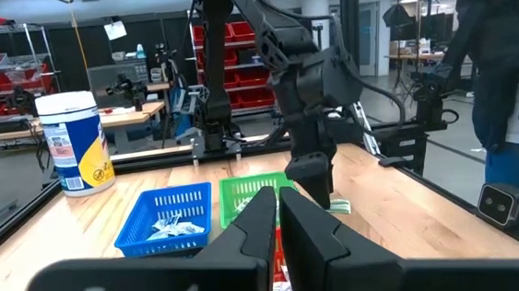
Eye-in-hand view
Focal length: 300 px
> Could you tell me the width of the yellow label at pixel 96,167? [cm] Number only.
6.5
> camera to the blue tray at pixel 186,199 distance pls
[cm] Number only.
47.9
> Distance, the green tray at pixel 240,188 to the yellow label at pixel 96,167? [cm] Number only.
31.9
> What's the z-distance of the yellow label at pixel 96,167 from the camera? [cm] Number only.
60.5
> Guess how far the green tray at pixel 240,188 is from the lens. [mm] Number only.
491
